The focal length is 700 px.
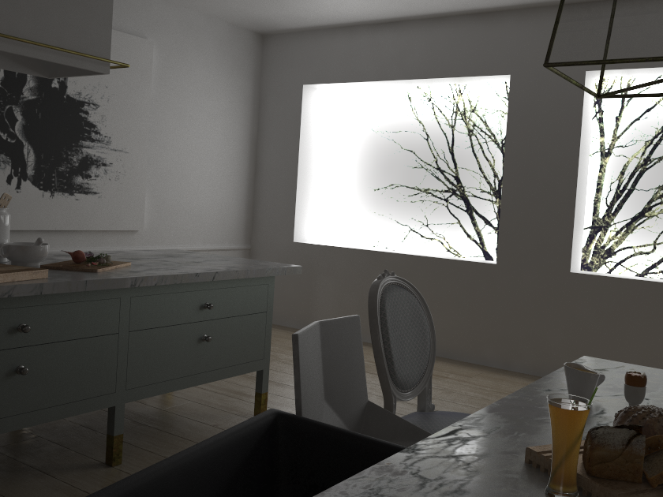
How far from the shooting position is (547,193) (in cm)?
444

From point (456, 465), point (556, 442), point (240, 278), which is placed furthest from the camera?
point (240, 278)

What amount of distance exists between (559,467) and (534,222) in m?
3.54

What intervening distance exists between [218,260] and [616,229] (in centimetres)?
274

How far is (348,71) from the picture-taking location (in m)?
5.31

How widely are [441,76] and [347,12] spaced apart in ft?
2.64

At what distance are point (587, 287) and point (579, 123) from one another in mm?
1024

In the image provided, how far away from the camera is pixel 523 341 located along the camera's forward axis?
179 inches

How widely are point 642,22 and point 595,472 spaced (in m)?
0.72

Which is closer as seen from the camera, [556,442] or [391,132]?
[556,442]

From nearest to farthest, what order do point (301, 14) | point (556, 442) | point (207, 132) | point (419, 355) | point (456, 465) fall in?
1. point (556, 442)
2. point (456, 465)
3. point (419, 355)
4. point (301, 14)
5. point (207, 132)

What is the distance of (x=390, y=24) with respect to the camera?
5.08m

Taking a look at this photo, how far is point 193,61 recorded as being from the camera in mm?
5217

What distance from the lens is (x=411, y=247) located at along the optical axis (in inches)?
216

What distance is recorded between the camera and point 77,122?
4.44 m

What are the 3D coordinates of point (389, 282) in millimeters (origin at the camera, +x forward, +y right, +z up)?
(2217, 184, -109)

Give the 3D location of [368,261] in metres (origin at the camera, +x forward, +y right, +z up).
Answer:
(5.23, 0.28, -0.10)

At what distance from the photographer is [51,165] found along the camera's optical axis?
433 cm

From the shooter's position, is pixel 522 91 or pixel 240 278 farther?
pixel 522 91

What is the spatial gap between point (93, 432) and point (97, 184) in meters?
2.06

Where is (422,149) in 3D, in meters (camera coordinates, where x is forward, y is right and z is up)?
(5.41, 0.71, 0.77)

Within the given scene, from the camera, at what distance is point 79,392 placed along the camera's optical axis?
2500 millimetres

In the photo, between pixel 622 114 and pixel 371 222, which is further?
pixel 371 222
